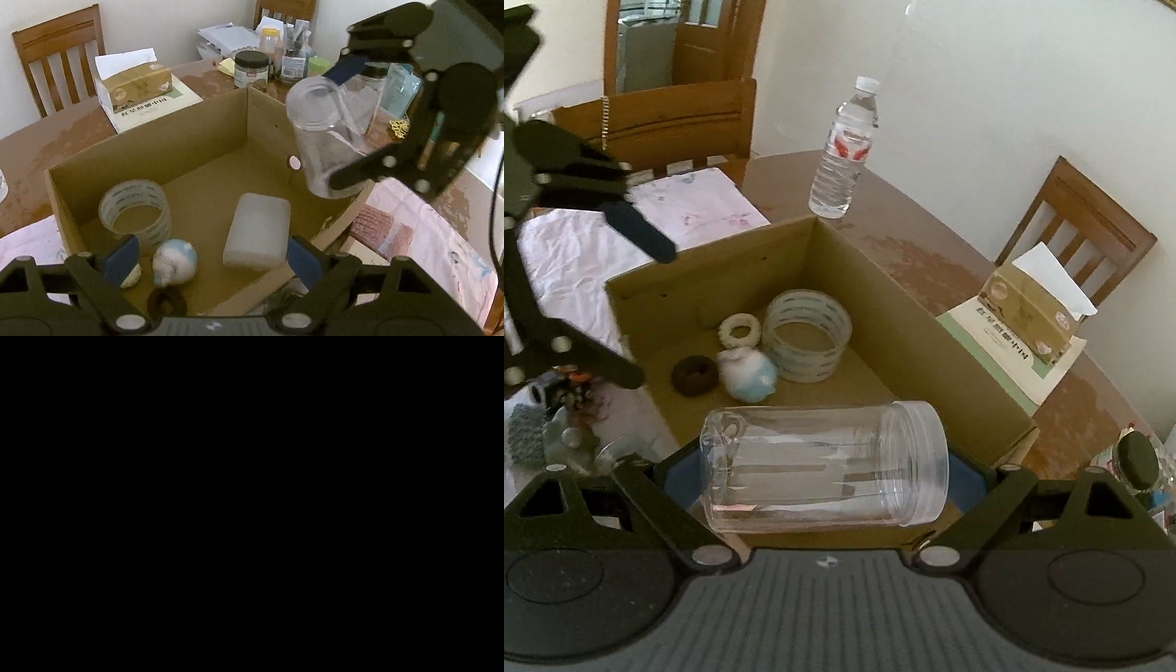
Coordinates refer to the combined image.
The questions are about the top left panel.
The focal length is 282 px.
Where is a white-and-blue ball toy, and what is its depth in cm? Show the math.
Location: (175, 262)
Edge pixels: (152, 264), (197, 259)
Size in the image = sqrt((197 - 152)**2 + (264 - 259)**2) = 45 px
Physical size ~ 4.6 cm
Distance = focal length * physical size / size in the image = 282 * 4.6 / 45 = 28.8 cm
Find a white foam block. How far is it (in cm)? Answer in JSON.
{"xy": [258, 230], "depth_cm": 29.1}
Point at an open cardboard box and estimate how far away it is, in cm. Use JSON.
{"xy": [156, 149], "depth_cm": 34.5}
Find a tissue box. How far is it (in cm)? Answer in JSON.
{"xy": [135, 84], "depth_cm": 48.8}
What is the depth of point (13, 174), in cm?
41.7
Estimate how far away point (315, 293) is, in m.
0.071
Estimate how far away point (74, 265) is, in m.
0.089
